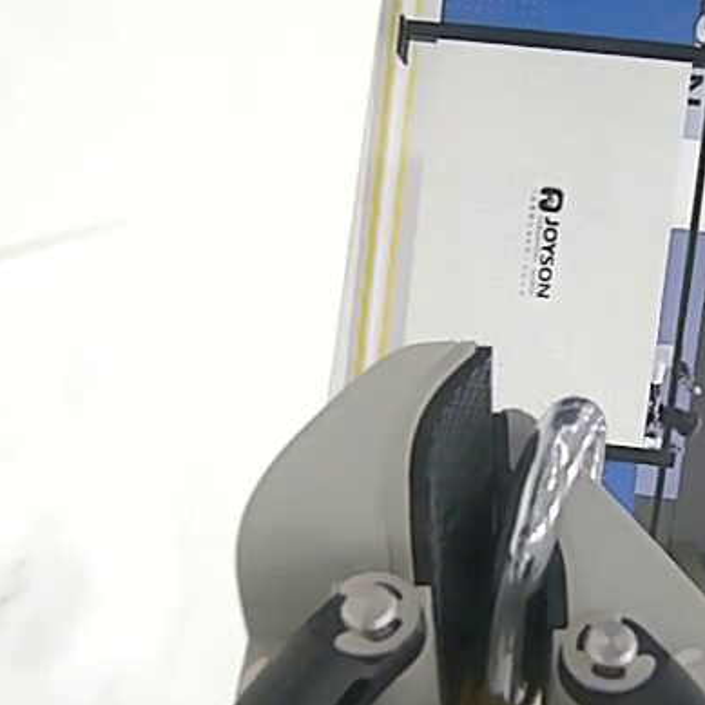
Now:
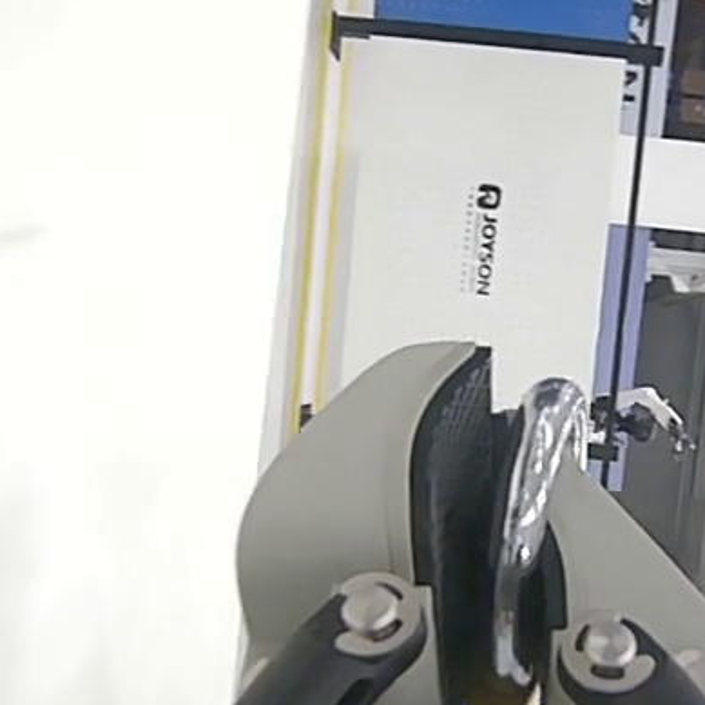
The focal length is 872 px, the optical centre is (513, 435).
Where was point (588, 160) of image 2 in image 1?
[651, 164]
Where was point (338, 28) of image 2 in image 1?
[405, 31]
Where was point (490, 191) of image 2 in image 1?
[552, 194]
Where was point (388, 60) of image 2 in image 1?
[454, 63]
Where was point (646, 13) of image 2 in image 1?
out of view
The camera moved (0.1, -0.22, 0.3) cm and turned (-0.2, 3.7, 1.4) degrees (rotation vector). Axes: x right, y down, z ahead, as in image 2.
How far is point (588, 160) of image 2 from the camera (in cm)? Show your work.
Match in image 1: (651, 164)
Lens distortion: small
With the camera's turn undone = (651, 164) rotated by (0.2, -3.7, -1.4) degrees = (587, 160)
Parallax in x = 587 − 588 = -1 px, too small to triangulate
Depth ≈ 302.1 cm
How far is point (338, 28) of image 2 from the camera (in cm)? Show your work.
Match in image 1: (405, 31)
Lens distortion: small
With the camera's turn undone = (405, 31) rotated by (0.2, -3.7, -1.4) degrees = (337, 26)
Parallax in y = 26 − 28 = -2 px, too small to triangulate
Depth ≈ 300.8 cm
